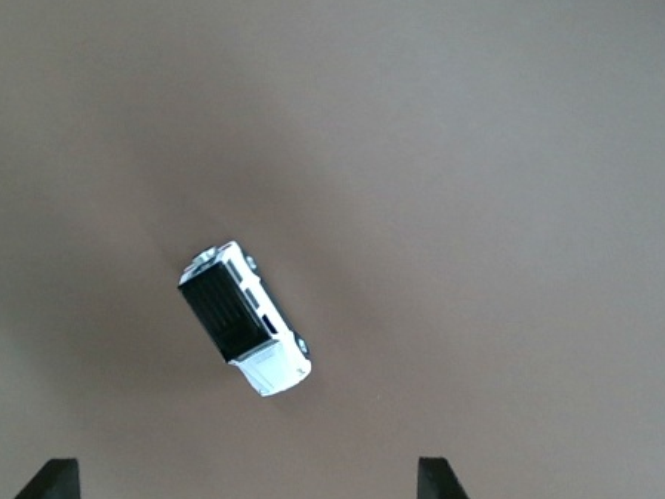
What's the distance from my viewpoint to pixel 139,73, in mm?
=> 433
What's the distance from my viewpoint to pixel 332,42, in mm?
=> 421
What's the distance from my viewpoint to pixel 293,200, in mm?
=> 451
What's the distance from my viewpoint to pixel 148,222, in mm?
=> 460
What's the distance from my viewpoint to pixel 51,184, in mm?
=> 455
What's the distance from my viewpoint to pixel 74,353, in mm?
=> 487
